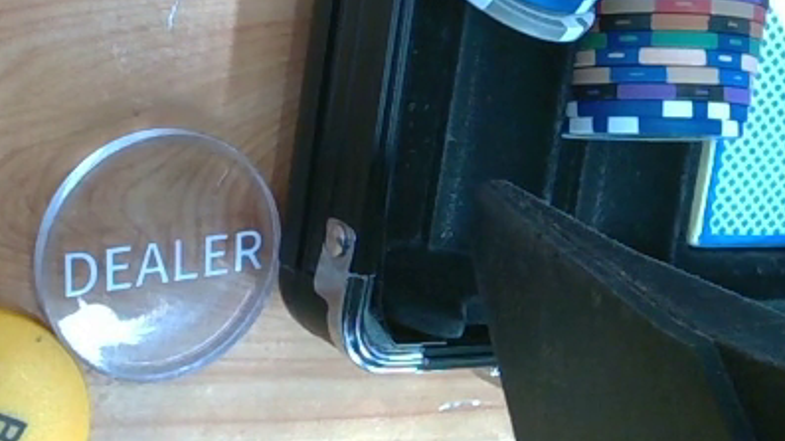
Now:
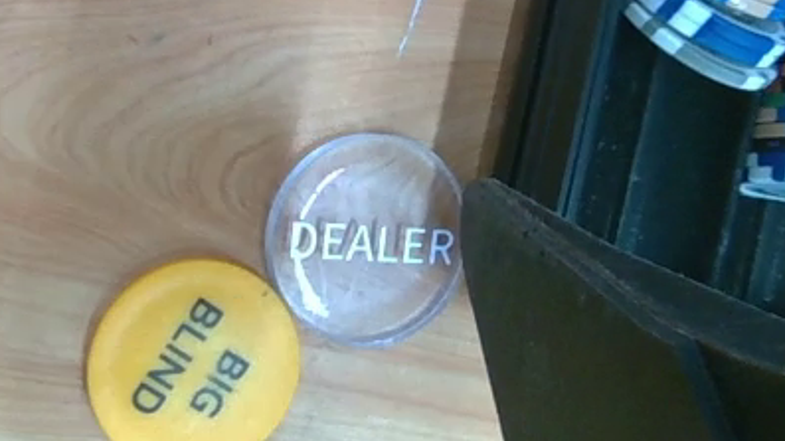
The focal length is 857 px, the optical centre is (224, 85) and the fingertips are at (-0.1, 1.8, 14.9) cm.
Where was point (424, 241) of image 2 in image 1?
[227, 248]
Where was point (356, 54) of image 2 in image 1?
[115, 34]
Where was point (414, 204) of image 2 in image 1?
[208, 207]
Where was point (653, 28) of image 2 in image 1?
out of view
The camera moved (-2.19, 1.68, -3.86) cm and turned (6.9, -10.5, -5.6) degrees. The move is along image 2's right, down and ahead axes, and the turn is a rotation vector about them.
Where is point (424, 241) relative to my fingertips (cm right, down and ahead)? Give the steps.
Match in image 1: (227, 248)
Lens distortion: small
Corrected for the turn = (227, 248) rotated by (-6.9, 10.5, 5.6) degrees = (366, 369)
Parallax in y = 369 - 241 = 128 px
Pixels from centre = 369 - 85 = 284 px
Depth = (focal length · move down - pixels from centre · move ahead) / parallax = (857 · 1.68 - 284 · (-3.86)) / 128 = (1439.76 - (-1096.24)) / 128 = 2536 / 128 = 19.8 cm
Right of the camera = (x - centre x) · depth / focal length = (424 - 224) · 19.8 / 857 = 4.6 cm
Down from the camera = (y - centre y) · depth / focal length = (241 - 85) · 19.8 / 857 = 3.6 cm
Offset = (right, down, depth) - fingertips = (4.6, 3.6, 19.8) - (-0.1, 1.8, 14.9) = (4.7, 1.8, 4.9) cm
Between the fingers? no
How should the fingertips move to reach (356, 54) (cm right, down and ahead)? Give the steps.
Match in image 1: (115, 34)
Lens distortion: small
Corrected for the turn = (115, 34) rotated by (-6.9, 10.5, 5.6) degrees = (273, 135)
Parallax in x = 273 - 356 = -83 px
Pixels from centre = 273 - 224 = 49 px
Depth = (focal length · move right - pixels from centre · move ahead) / parallax = (857 · (-2.19) - 49 · (-3.86)) / (-83) = (-1876.83 - (-189.14)) / (-83) = -1687.69 / (-83) = 20.3 cm
Right of the camera = (x - centre x) · depth / focal length = (356 - 224) · 20.3 / 857 = 3.1 cm
Down from the camera = (y - centre y) · depth / focal length = (54 - 85) · 20.3 / 857 = -0.7 cm
Offset = (right, down, depth) - fingertips = (3.1, -0.7, 20.3) - (-0.1, 1.8, 14.9) = (3.2, -2.5, 5.4) cm
Between the fingers? no
